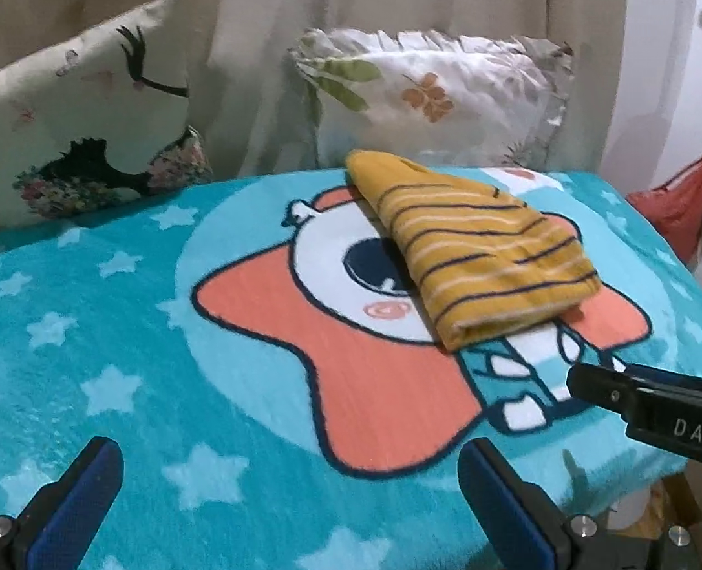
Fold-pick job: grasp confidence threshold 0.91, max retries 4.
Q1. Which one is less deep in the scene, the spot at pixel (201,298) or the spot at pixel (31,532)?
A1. The spot at pixel (31,532).

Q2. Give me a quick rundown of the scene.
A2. A bed or couch is covered with a fuzzy teal blanket that has pale stars and a big cartoon character on it. A folded striped cloth lies on top, with two patterned pillows at the back against a beige curtain. Dark gripper parts show along the bottom and right edges.

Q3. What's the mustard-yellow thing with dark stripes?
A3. A folded cloth, maybe a towel

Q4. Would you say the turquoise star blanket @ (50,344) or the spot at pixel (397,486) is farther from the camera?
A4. The turquoise star blanket @ (50,344).

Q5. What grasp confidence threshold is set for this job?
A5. 0.91

